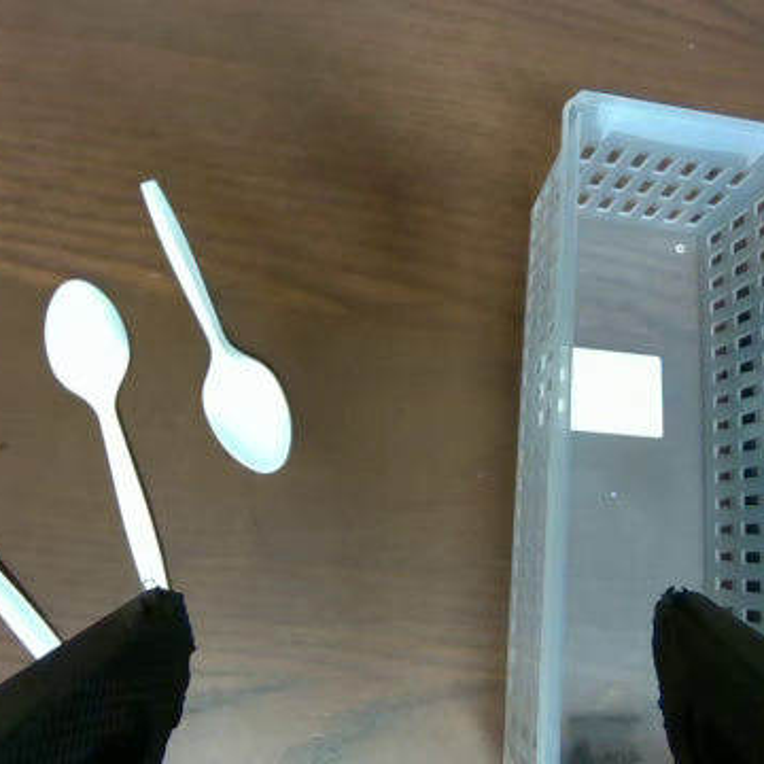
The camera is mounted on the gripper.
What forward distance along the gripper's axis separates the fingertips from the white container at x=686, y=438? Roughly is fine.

Roughly 25 centimetres.

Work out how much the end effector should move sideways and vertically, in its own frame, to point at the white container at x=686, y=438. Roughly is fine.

Go 15 centimetres right and 12 centimetres down.

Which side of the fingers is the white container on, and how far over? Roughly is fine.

Maybe 15 centimetres right.

